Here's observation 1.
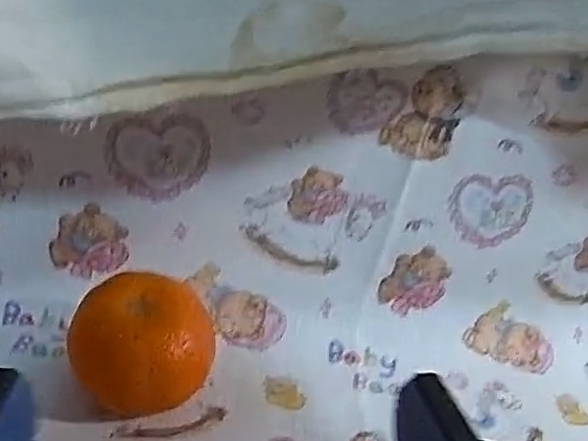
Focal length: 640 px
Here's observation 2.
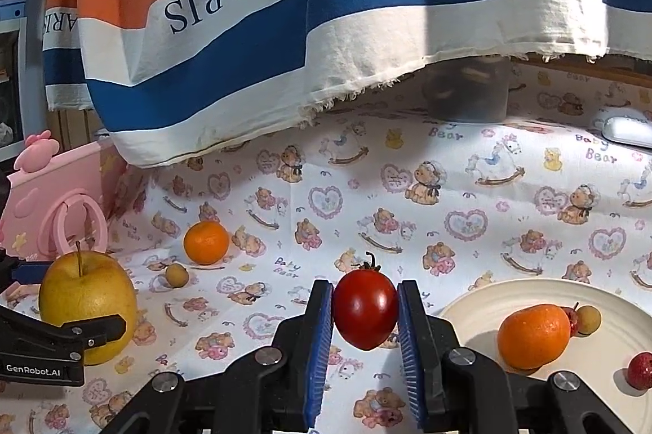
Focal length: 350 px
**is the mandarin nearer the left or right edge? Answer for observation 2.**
Right

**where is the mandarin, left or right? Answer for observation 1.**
Left

